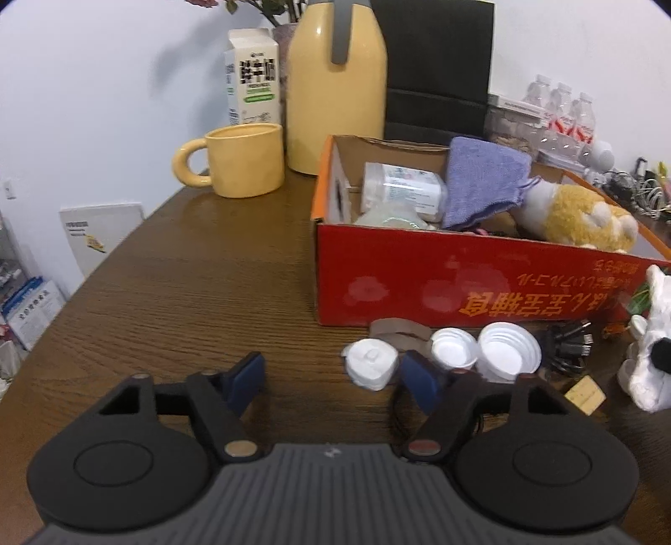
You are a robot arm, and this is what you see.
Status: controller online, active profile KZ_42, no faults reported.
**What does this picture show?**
A dark gripper reaches over a brown wooden table holding a red box of assorted items, a yellow mug, a carton and some white caps.

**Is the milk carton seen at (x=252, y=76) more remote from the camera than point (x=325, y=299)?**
yes

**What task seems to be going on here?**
The gripper seems to be tidying or sorting small items on the table.

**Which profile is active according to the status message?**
KZ_42

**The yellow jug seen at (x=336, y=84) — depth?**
about 13.0 inches

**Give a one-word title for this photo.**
Tabletop

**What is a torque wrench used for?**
Tightening bolts to a set torque

